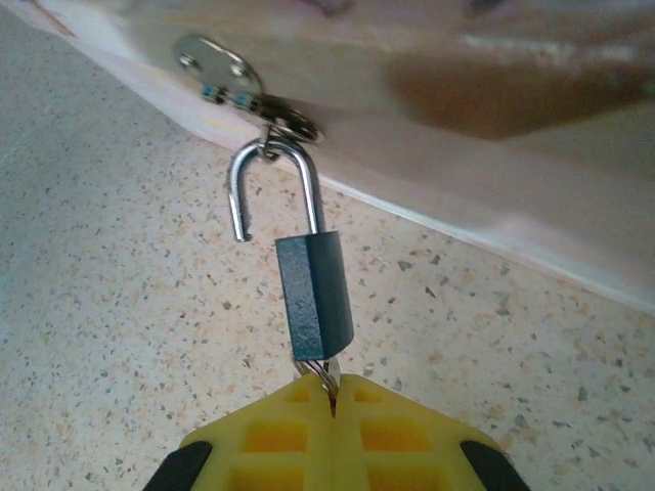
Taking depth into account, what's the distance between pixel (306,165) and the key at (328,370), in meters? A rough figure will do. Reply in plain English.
Going straight from pixel (306,165) to the key at (328,370) covers 0.05 m.

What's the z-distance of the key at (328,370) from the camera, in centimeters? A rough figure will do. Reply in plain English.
In this image, the depth of the key at (328,370) is roughly 8 cm.

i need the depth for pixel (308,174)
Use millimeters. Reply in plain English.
From where the picture was taken, pixel (308,174) is about 90 mm away.

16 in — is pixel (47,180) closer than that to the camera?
Yep

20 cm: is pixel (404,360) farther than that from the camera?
Nope

